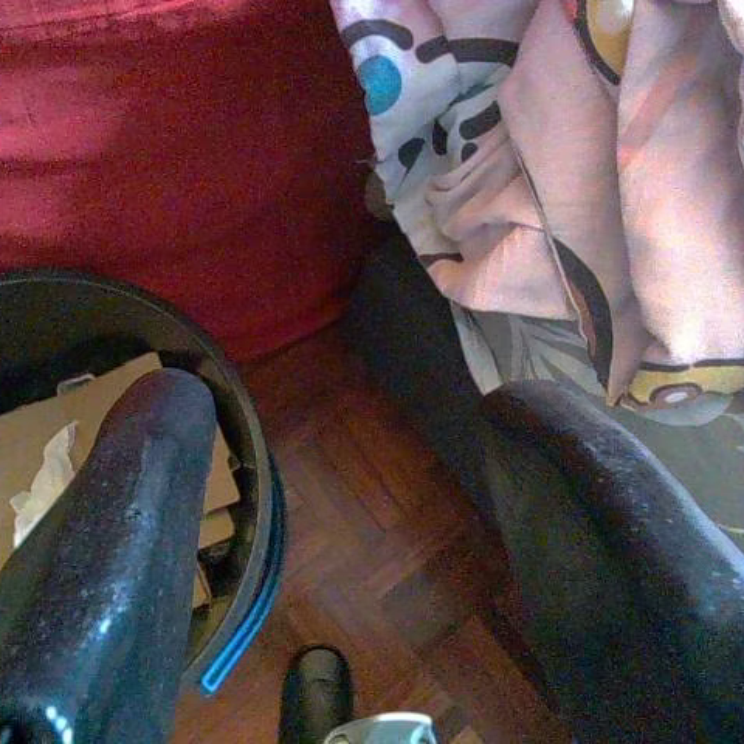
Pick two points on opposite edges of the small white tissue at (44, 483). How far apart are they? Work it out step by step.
Actual size ~ 9.1 cm
Endpoints: (14, 531), (75, 436)
Apparent size = sqrt((75 - 14)**2 + (531 - 436)**2) = 113 px
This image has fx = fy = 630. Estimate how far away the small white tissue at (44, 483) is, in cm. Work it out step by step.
Distance from the camera = focal length * actual size / apparent size = 630 * 9.1 / 113 = 50.7 cm
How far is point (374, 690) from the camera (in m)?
0.630
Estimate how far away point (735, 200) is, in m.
0.232
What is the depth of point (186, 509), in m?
0.078
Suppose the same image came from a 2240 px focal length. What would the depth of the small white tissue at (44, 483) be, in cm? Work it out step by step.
Distance from the camera = focal length * actual size / apparent size = 2240 * 9.1 / 113 = 180.4 cm
